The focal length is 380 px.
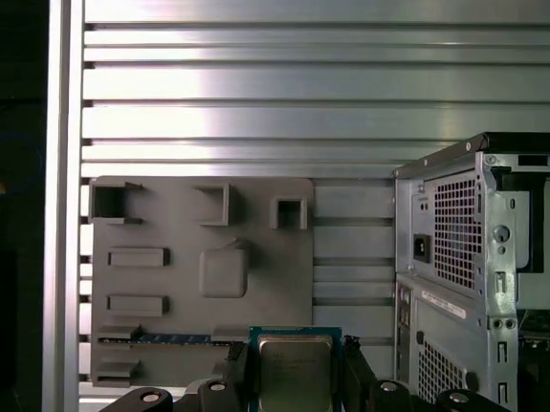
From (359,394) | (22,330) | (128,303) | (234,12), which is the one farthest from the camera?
(22,330)

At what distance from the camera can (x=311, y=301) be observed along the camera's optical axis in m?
0.371

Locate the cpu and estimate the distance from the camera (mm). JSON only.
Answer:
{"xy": [295, 376], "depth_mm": 146}

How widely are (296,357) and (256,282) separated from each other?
226mm

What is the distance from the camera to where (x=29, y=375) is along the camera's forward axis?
118.7 centimetres

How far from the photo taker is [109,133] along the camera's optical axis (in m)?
0.384

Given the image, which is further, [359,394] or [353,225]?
[353,225]

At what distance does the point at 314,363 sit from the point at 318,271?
9.11 inches

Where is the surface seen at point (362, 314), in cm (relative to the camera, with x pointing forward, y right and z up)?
(37.4, 8.7, -10.8)

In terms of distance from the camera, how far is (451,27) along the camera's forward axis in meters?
0.382

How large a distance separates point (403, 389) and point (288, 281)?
0.872 feet

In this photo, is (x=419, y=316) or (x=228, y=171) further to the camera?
(x=228, y=171)

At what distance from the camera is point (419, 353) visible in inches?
11.84

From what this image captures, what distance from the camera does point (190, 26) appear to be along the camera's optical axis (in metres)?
0.386

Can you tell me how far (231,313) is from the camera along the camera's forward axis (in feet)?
1.213

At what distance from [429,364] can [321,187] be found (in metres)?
0.182

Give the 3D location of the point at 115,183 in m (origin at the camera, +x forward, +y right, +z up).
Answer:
(0.339, -0.144, 0.021)

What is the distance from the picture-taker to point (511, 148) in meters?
0.209
